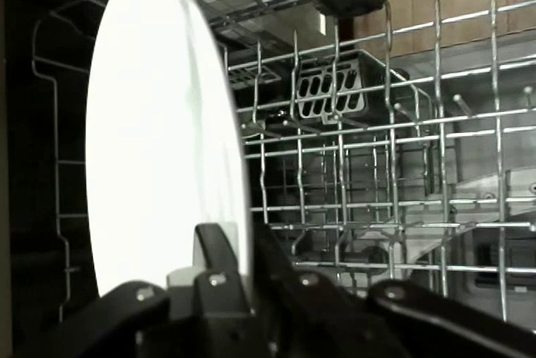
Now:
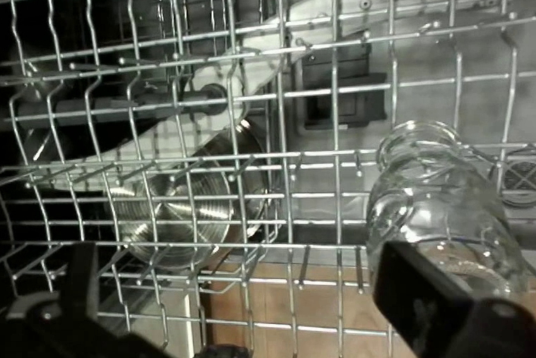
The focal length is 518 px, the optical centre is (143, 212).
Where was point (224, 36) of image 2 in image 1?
[387, 206]
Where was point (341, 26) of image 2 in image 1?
[509, 207]
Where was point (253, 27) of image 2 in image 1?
[416, 200]
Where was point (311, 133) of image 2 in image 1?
[482, 291]
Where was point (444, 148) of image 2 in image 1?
out of view
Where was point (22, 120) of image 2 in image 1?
hidden
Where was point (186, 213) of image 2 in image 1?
out of view
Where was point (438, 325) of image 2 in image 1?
on the gripper
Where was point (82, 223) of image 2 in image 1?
out of view
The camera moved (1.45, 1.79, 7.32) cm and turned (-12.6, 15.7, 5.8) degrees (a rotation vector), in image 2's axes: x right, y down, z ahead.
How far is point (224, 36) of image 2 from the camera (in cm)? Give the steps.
Same point in image 1: (387, 206)
Lens distortion: small
With the camera's turn undone = (387, 206) rotated by (12.6, -15.7, -5.8) degrees = (227, 78)
Shift in y = 78 - 36 = 42 px
Pixels from centre = 78 - 212 = -134 px
Depth = (focal length * move down - pixels from centre * move ahead) / shift = (518 * 1.79 - (-134) * 7.32) / 42 = (927.22 - (-980.88)) / 42 = 1908.1 / 42 = 45.4 cm
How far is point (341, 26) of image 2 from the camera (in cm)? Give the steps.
Same point in image 1: (509, 207)
Lens distortion: small
With the camera's turn undone = (509, 207) rotated by (12.6, -15.7, -5.8) degrees = (327, 72)
Shift in y = 72 - 26 = 46 px
Pixels from centre = 72 - 212 = -140 px
Depth = (focal length * move down - pixels from centre * move ahead) / shift = (518 * 1.79 - (-140) * 7.32) / 46 = (927.22 - (-1024.8)) / 46 = 1952.02 / 46 = 42.4 cm
